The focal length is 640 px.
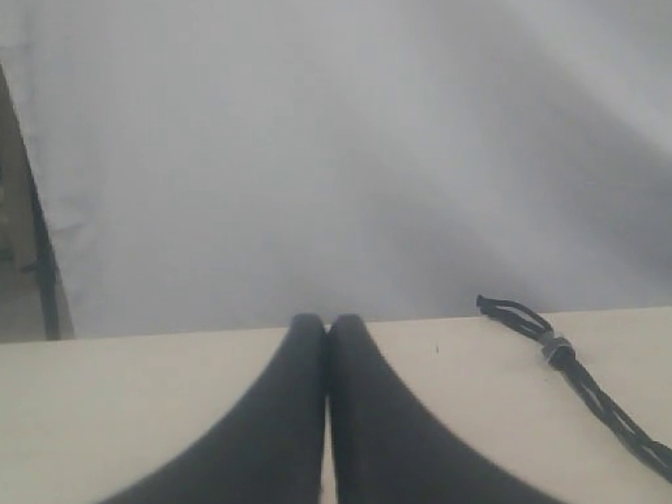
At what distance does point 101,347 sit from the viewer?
0.676m

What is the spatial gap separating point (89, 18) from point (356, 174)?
0.362 meters

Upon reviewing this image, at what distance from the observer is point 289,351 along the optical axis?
0.099 m

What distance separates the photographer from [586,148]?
0.814m

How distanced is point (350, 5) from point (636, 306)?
0.574 metres

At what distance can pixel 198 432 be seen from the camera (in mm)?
539

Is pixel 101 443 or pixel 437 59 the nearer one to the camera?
pixel 101 443

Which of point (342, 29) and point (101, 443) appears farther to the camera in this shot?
point (342, 29)

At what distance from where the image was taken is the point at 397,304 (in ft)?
2.903

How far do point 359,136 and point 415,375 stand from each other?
1.032 feet

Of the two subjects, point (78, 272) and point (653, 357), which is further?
point (78, 272)

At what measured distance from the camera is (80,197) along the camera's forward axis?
0.802 metres

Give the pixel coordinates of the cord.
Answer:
(610,408)

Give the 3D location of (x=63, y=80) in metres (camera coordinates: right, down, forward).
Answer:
(-0.320, -0.202, 0.745)

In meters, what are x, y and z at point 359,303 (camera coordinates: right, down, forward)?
(0.032, 0.070, 0.881)

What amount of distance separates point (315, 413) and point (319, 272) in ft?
2.542

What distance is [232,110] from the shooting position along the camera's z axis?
76.9 cm

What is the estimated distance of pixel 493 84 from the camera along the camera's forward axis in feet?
2.548
